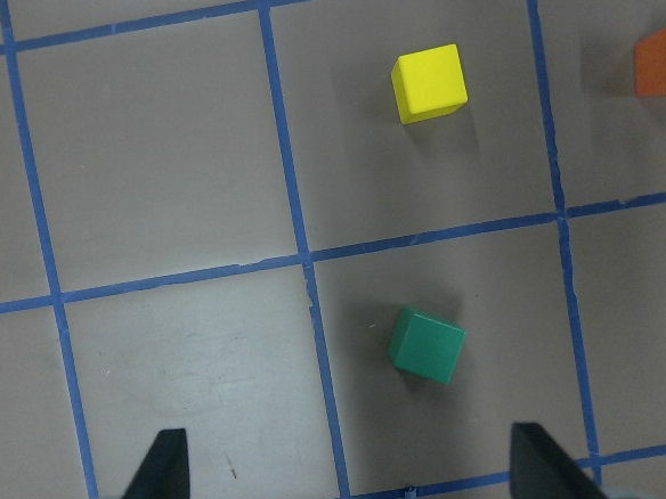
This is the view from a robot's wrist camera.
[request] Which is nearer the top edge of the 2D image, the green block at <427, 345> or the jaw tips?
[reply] The green block at <427, 345> is nearer the top of the 2D image than the jaw tips.
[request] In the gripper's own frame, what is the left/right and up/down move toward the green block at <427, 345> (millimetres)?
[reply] The in-plane displacement from the gripper axis to the green block at <427, 345> amounts to 89 millimetres right and 57 millimetres down.
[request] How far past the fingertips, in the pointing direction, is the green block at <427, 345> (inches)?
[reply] Approx. 11 inches.
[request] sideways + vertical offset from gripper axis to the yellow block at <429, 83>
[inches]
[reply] The gripper should go 4 inches right and 6 inches up.
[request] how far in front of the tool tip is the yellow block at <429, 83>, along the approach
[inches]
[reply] It's 12 inches.
